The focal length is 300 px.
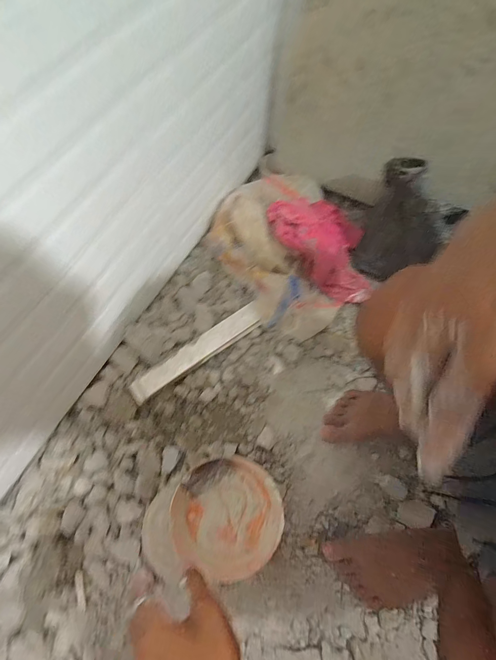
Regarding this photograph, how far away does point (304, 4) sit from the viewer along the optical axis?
514mm

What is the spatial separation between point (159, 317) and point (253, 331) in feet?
0.705

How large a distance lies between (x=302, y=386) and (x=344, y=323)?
17.1cm

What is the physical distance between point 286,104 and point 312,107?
55 mm

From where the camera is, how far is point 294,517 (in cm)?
53.7

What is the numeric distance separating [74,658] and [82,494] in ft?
0.732

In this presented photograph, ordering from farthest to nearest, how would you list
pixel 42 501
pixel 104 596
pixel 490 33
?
pixel 42 501 → pixel 104 596 → pixel 490 33

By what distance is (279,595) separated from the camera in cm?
49.9

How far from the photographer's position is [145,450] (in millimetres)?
577

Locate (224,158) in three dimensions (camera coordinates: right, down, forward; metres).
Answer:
(-0.053, -0.394, 0.697)

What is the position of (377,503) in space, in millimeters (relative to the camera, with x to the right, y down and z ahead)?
(237, 317, 555)

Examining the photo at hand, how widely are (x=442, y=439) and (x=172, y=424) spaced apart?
0.499 m

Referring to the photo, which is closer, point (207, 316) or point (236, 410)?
point (236, 410)

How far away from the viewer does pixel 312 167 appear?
74.4 centimetres

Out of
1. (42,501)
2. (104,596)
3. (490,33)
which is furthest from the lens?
(42,501)

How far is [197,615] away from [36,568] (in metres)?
0.402

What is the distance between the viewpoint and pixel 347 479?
1.893 feet

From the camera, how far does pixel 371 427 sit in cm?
60.5

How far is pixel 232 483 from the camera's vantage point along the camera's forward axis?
531 mm

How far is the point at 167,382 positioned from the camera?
60.3 centimetres

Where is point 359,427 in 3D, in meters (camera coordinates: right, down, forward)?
(0.222, 0.195, 0.609)

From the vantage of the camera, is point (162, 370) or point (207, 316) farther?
point (207, 316)
